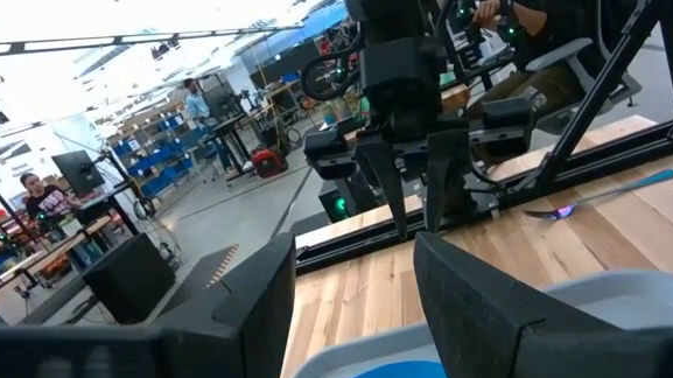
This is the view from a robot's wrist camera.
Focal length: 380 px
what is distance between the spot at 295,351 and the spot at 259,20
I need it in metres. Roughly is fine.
5.5
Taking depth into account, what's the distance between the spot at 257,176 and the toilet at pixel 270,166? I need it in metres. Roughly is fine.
can't see any toilet
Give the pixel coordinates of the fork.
603,196
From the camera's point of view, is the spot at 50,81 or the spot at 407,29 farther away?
spot at 50,81
